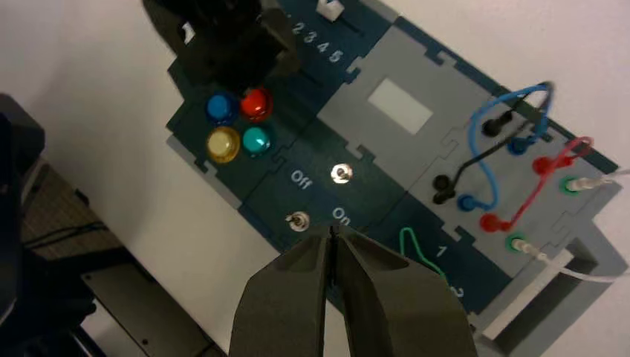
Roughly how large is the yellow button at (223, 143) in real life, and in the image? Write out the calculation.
Real span ≈ 3.2 cm
Edge pixels: (223, 126), (223, 162)
Span in pixels = 162 - 126 = 36 px
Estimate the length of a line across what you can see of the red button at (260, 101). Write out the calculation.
Real span ≈ 2.8 cm
Edge pixels: (247, 115), (269, 93)
Span in pixels = √((269 - 247)² + (115 - 93)²) = 31 px
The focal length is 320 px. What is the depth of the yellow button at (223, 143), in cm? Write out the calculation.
Distance from the camera = focal length × real span / span in pixels = 320 × 3.2 / 36 = 28.4 cm
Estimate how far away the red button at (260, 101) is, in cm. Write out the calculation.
Distance from the camera = focal length × real span / span in pixels = 320 × 2.8 / 31 = 28.9 cm
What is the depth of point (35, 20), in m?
0.47
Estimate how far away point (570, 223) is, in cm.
22.6
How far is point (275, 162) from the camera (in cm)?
27.7
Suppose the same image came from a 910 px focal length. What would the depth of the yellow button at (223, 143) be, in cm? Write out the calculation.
Distance from the camera = focal length × real span / span in pixels = 910 × 3.2 / 36 = 80.9 cm
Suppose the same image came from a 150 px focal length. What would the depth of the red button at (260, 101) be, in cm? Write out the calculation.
Distance from the camera = focal length × real span / span in pixels = 150 × 2.8 / 31 = 13.5 cm
